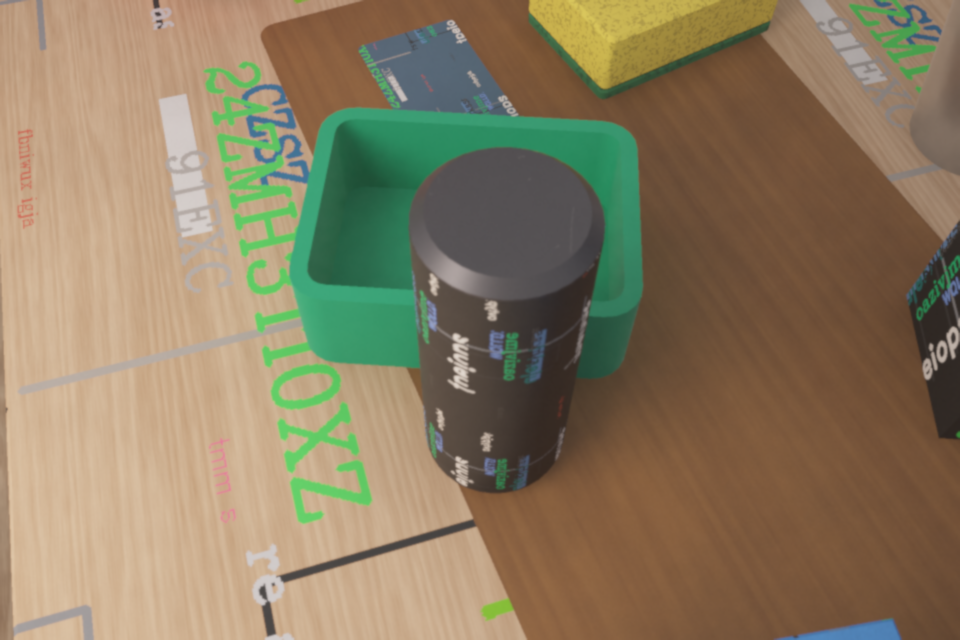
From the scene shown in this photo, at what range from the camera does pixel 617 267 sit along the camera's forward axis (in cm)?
36.6

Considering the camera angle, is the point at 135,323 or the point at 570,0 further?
the point at 570,0

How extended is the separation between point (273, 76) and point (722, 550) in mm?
311

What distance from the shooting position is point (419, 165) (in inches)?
16.04

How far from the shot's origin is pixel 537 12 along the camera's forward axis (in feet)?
1.560

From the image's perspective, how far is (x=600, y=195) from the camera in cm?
41.4

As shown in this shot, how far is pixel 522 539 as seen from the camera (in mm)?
334

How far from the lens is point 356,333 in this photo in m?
0.354

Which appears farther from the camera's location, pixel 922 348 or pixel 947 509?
pixel 922 348

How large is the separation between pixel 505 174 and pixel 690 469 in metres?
0.156

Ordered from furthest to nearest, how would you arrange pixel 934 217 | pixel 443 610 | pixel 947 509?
pixel 934 217, pixel 947 509, pixel 443 610

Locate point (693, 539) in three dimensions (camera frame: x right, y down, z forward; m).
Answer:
(0.078, 0.080, 0.335)

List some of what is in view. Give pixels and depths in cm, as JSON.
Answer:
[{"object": "card", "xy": [434, 73], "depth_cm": 46.6}]

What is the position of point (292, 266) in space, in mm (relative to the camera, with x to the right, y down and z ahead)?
(-70, -20, 344)

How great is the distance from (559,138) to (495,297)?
0.564 feet

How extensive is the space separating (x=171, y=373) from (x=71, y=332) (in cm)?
4.9

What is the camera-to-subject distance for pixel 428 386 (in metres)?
0.299

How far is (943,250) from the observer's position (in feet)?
1.194
